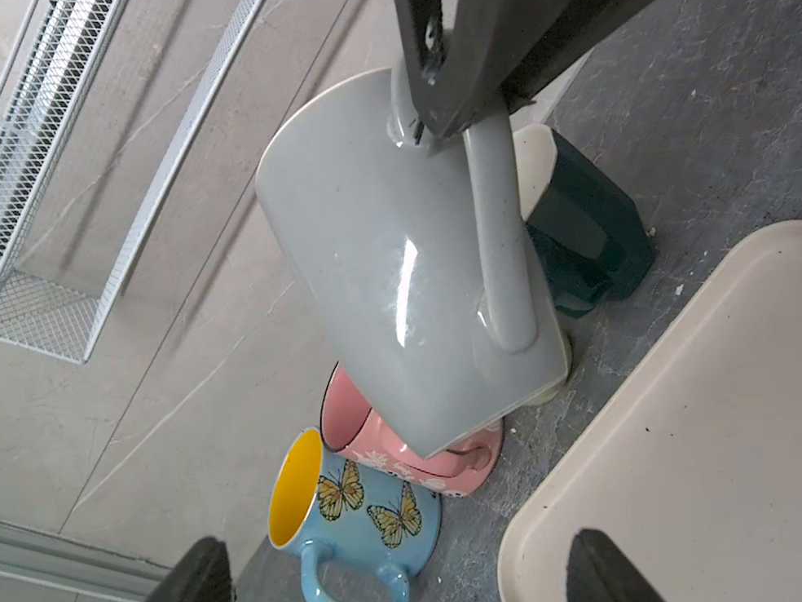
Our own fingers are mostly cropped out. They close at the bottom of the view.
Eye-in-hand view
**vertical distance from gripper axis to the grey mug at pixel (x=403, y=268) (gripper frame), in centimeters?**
Up by 1.9 centimetres.

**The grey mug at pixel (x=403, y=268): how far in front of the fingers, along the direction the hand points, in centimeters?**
7.1 centimetres.

